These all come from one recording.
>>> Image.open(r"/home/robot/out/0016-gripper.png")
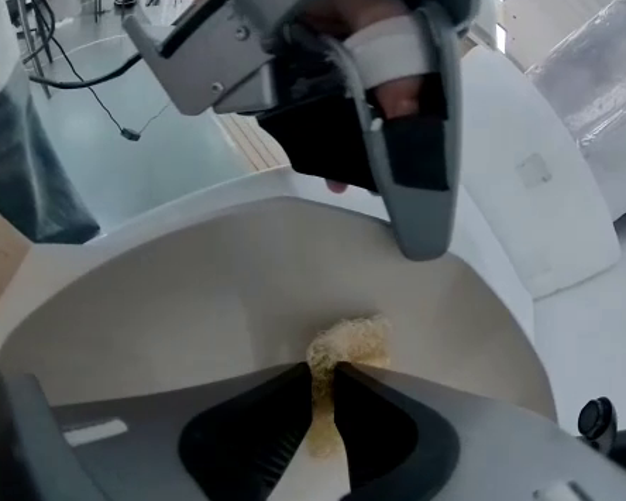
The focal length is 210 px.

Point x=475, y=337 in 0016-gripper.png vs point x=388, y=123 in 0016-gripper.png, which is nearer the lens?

point x=388, y=123 in 0016-gripper.png

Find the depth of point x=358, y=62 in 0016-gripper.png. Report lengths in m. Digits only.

0.069

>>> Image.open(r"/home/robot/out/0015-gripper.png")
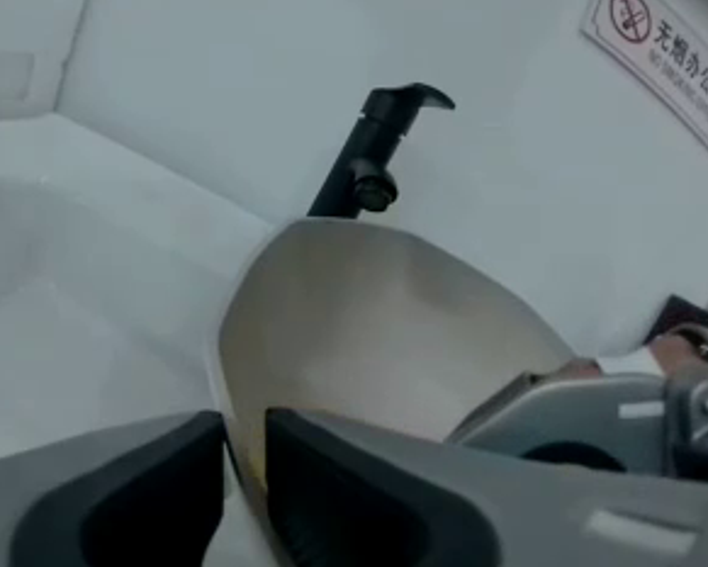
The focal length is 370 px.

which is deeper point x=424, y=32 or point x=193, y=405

point x=424, y=32

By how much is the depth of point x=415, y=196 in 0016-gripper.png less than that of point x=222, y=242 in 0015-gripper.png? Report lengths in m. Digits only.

0.215

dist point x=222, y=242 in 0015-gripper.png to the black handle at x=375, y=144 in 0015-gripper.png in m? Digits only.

0.156

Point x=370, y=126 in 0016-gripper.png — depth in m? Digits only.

0.081

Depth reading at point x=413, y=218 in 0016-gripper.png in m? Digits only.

0.100

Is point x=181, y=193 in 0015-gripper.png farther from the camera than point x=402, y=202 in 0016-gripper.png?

yep

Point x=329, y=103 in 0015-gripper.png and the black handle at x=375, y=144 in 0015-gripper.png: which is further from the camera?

point x=329, y=103 in 0015-gripper.png

